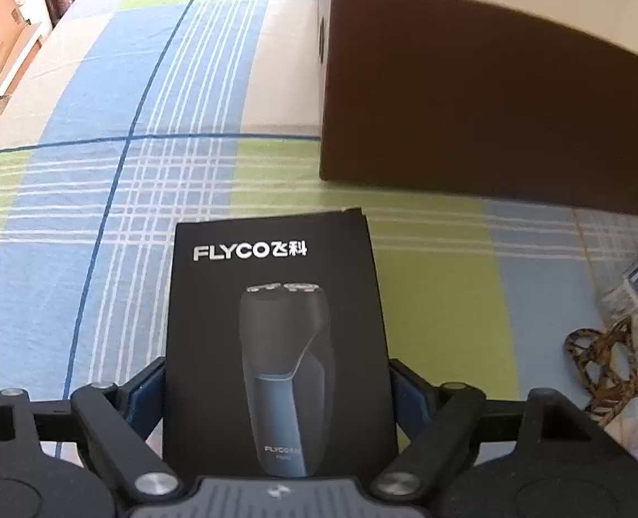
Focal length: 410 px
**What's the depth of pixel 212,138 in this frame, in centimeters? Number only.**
23.9

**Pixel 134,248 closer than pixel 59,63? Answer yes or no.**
Yes.

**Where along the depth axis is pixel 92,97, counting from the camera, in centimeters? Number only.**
25.4

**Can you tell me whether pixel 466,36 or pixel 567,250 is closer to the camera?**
pixel 466,36

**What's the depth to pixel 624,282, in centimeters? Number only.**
18.2

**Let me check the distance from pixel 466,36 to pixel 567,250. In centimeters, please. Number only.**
14.9

